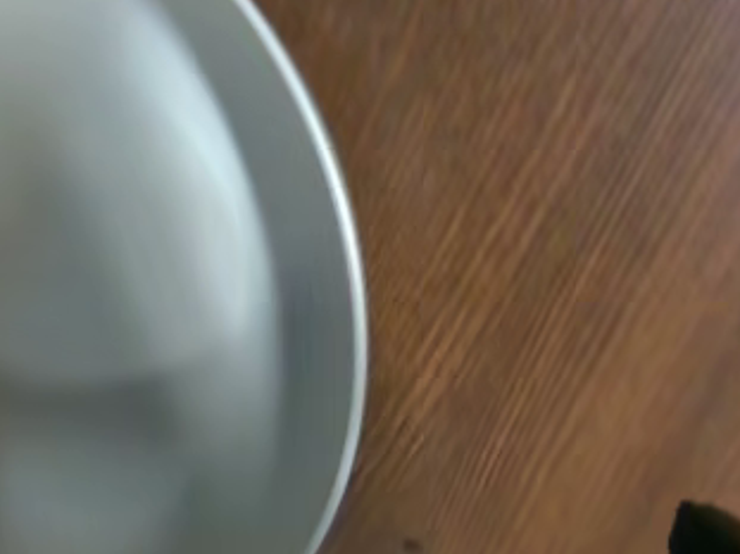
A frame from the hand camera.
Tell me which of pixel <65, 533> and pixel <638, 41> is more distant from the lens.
I'd go with pixel <65, 533>.
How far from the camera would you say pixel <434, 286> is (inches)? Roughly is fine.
7 in.
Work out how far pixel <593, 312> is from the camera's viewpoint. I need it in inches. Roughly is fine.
The camera is 7 in from pixel <593, 312>.
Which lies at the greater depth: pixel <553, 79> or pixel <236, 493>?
I think pixel <236, 493>.
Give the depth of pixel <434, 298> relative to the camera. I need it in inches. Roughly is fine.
7 in or so.
